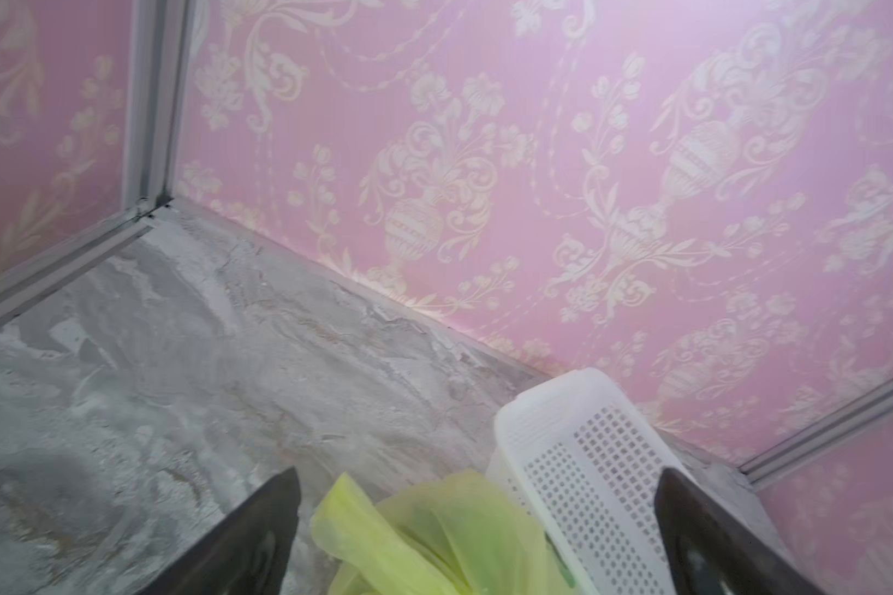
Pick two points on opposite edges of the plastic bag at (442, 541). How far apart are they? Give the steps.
Real span: about 16.0 cm
Edge pixels: (315, 541), (546, 541)
Span in the image = 546 - 315 = 231 px
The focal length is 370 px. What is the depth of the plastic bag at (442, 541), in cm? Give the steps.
Distance from the camera = focal length * real span / span in the image = 370 * 16.0 / 231 = 25.6 cm
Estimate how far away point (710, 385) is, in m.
0.688
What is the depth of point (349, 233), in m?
0.536
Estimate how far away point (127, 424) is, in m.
0.294
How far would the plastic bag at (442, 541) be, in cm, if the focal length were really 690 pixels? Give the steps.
Distance from the camera = focal length * real span / span in the image = 690 * 16.0 / 231 = 47.8 cm
